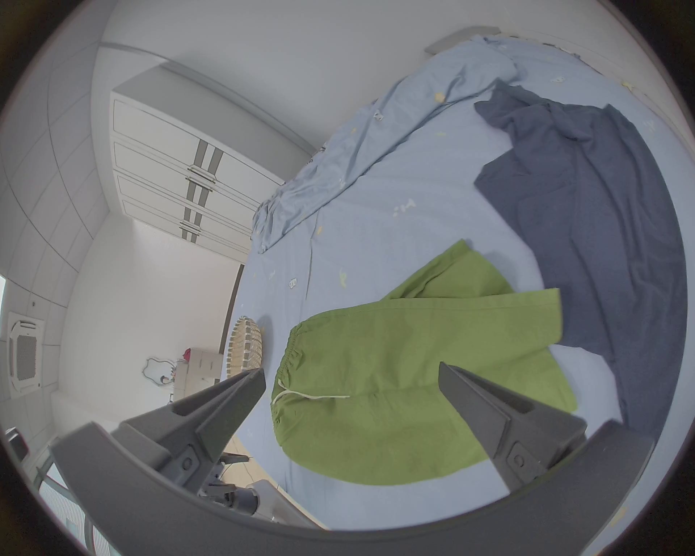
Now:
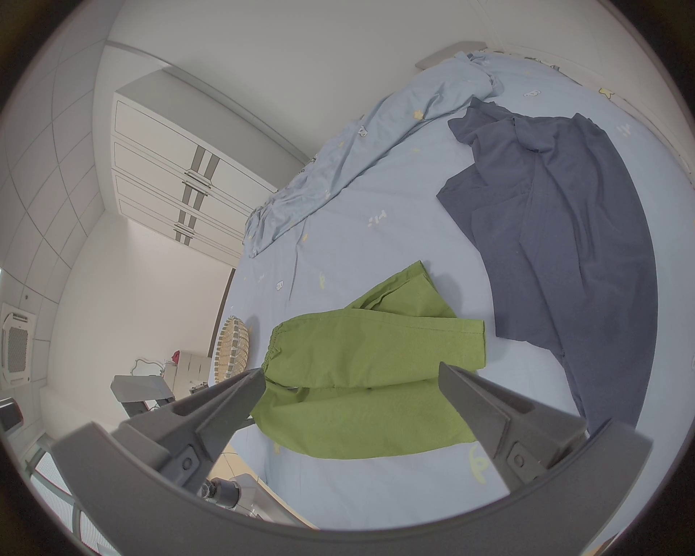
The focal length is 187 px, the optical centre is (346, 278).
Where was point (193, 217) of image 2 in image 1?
[199, 214]
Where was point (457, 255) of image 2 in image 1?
[504, 251]
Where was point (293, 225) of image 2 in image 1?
[304, 218]
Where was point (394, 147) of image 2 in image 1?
[414, 131]
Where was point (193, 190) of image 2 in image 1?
[198, 186]
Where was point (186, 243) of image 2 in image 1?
[193, 241]
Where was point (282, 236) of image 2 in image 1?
[293, 230]
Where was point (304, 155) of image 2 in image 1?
[310, 146]
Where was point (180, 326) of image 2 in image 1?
[190, 324]
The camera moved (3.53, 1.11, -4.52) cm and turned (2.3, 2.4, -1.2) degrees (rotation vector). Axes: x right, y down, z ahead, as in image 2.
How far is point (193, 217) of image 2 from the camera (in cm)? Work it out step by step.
Match in image 1: (199, 214)
Lens distortion: too large to triangulate
Estimated depth ≈ 143.5 cm
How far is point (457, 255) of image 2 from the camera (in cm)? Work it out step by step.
Match in image 1: (504, 251)
Lens distortion: too large to triangulate
Estimated depth ≈ 25.9 cm
